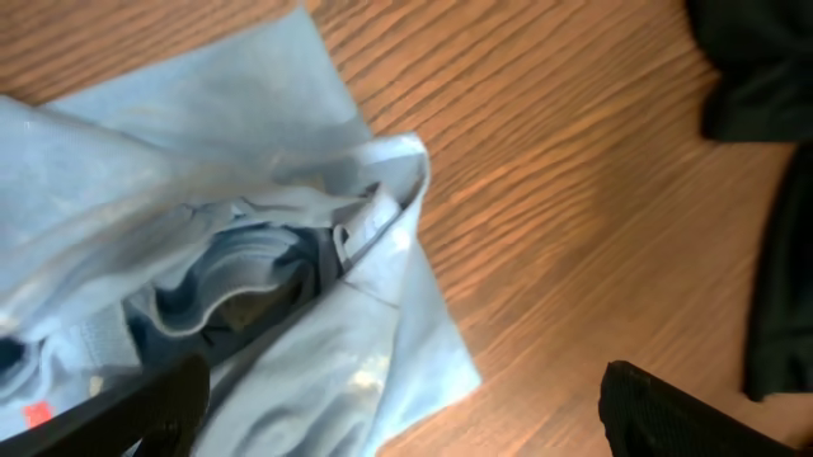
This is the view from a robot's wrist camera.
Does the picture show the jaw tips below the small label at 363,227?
yes
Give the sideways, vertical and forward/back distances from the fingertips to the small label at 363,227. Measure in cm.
1.7 centimeters to the left; 0.1 centimeters up; 7.6 centimeters forward
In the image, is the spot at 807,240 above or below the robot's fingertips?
above
